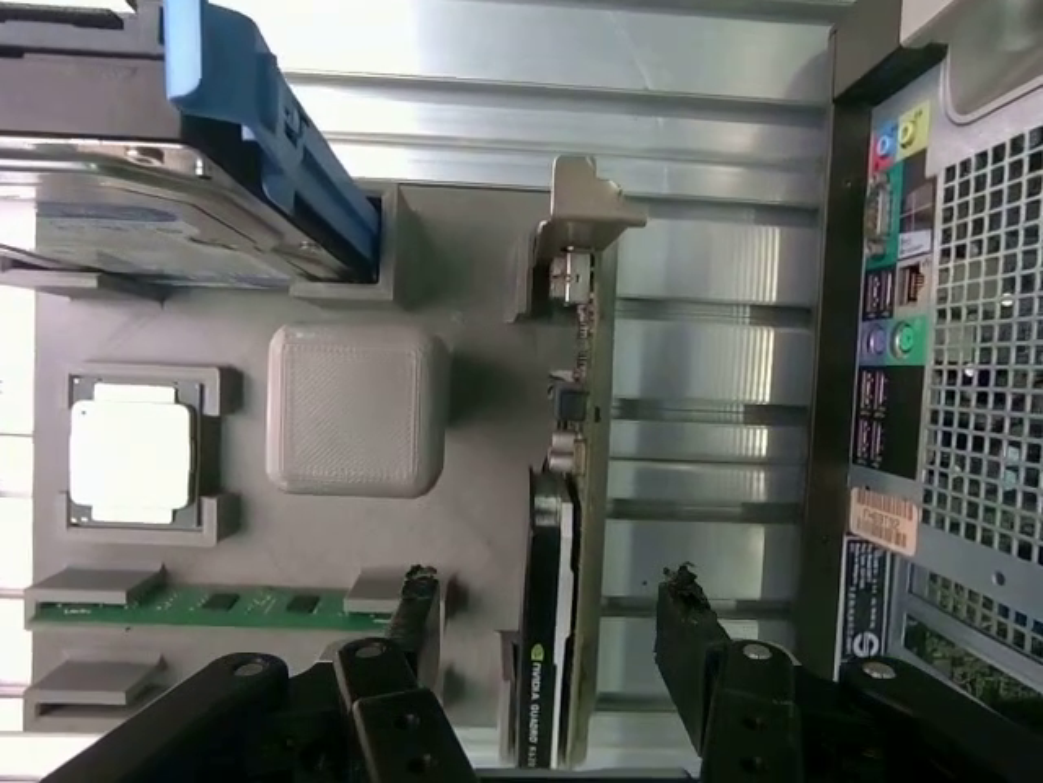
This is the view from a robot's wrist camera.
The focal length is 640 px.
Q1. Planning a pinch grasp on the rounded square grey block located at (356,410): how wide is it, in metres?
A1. About 0.030m, judging by the image.

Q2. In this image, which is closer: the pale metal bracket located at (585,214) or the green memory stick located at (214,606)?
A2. The pale metal bracket is in front.

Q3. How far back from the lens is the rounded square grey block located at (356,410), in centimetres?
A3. The rounded square grey block located at (356,410) sits about 10.6cm away.

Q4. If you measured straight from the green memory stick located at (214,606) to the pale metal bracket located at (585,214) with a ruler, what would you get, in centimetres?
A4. Roughly 19.5cm.

